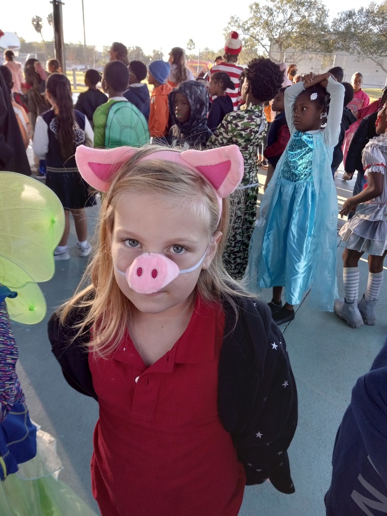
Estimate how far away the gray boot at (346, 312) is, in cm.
240.8
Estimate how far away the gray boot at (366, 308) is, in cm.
245.3
